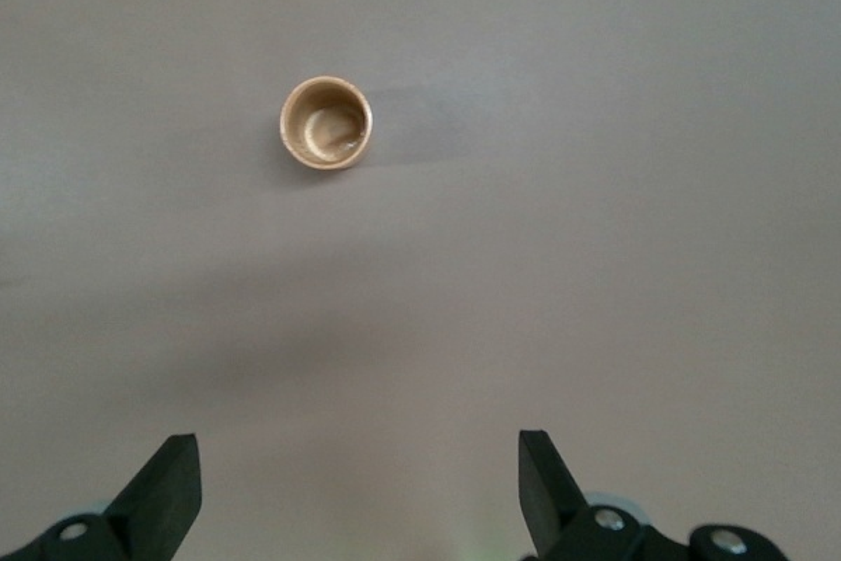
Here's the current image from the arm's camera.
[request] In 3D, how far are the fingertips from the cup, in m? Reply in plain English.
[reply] Looks like 0.445 m.
